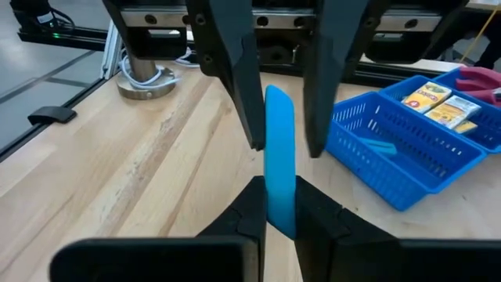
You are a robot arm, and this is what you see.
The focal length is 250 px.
> Checking: how far is the yellow crayon box at (432, 94) from my camera right now in centimeters? Digits only.
37.2
> Ignore everything else; how wide is the blue eraser at (279, 106) in centimeters? Digits only.
1.1
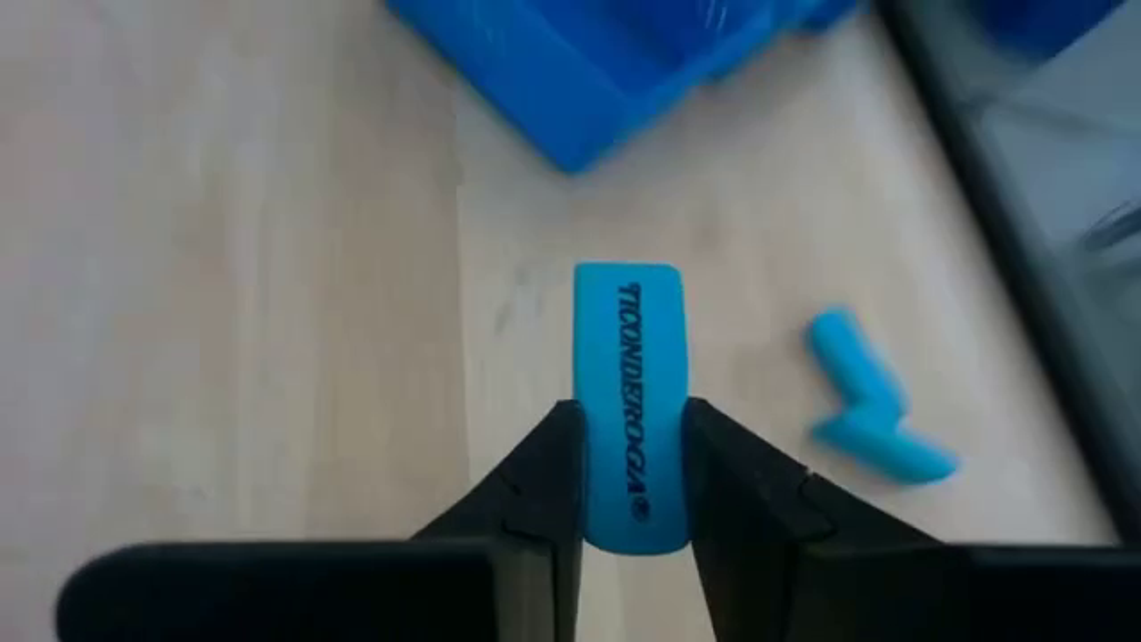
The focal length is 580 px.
> Checking: how far is the blue eraser at (632, 362) from my camera right now in centimeters? Digits only.
10.4
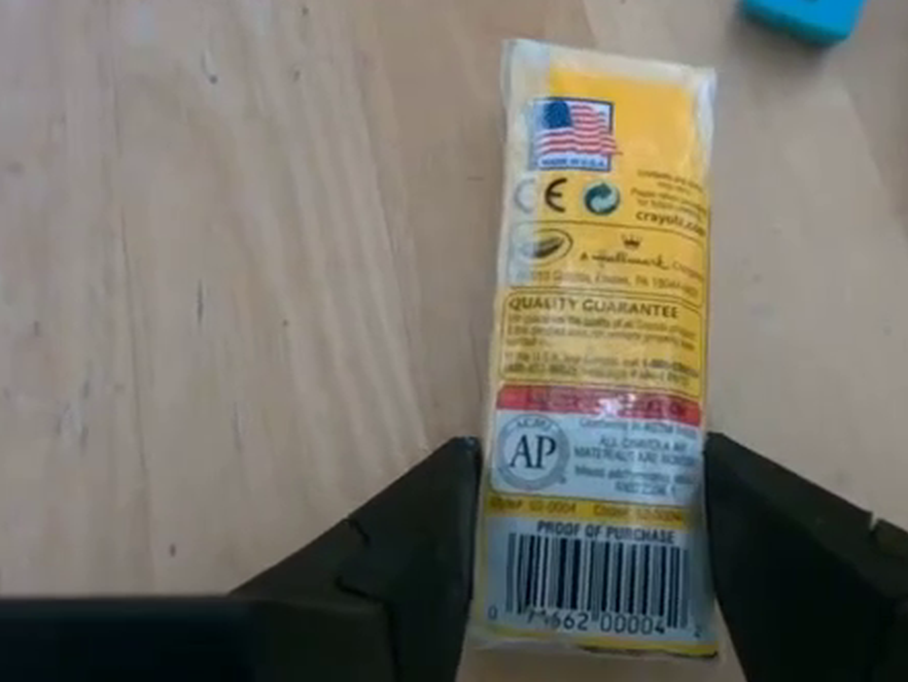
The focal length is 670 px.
> Checking: how far is the yellow crayon pack at (591, 559) from my camera right now in centimeters? Digits only.
8.8
